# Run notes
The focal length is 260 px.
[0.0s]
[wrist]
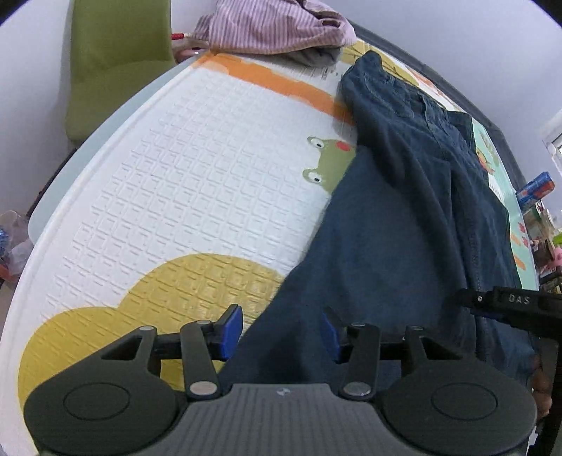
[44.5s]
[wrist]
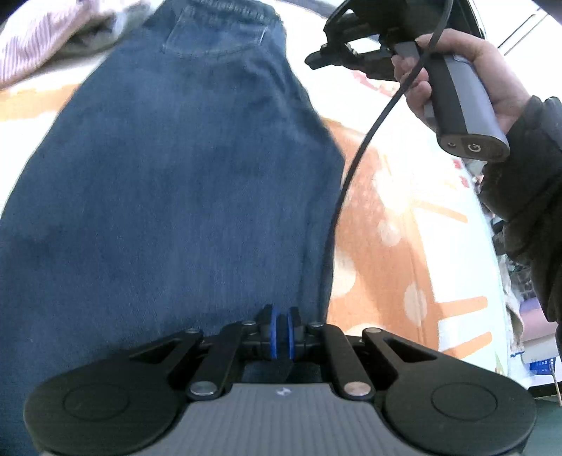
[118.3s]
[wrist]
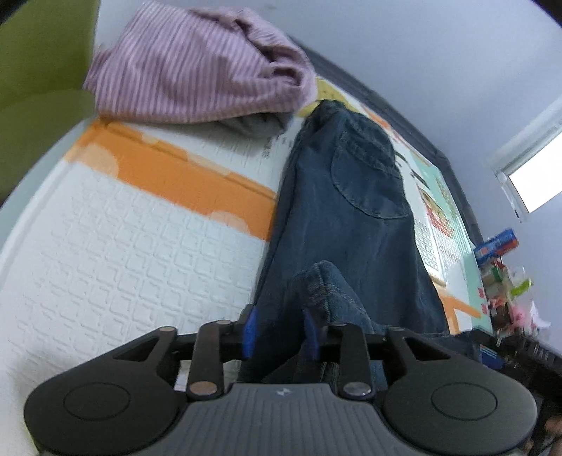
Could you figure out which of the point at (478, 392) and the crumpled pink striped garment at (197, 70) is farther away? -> the crumpled pink striped garment at (197, 70)
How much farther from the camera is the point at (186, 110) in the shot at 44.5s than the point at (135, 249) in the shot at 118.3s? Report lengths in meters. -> 0.056 m
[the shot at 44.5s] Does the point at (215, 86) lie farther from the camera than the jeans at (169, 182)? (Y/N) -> Y
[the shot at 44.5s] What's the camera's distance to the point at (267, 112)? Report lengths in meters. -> about 0.263 m
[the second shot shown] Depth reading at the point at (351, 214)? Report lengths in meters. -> about 0.286 m
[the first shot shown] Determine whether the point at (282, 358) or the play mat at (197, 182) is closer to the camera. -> the point at (282, 358)
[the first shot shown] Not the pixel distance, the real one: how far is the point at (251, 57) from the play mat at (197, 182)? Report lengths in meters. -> about 0.270 m
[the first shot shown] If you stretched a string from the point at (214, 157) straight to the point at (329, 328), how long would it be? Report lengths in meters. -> about 0.186 m
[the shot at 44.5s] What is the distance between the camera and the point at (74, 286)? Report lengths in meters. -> about 0.142 m
